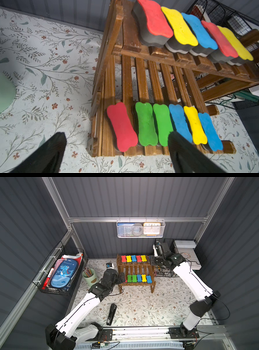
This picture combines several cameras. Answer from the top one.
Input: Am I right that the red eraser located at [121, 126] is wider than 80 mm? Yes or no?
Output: No
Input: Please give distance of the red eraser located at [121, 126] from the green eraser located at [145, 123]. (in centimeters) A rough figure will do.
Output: 5 cm
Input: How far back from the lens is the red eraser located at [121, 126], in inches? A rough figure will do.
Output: 7 in
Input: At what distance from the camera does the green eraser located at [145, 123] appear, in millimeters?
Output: 197 mm
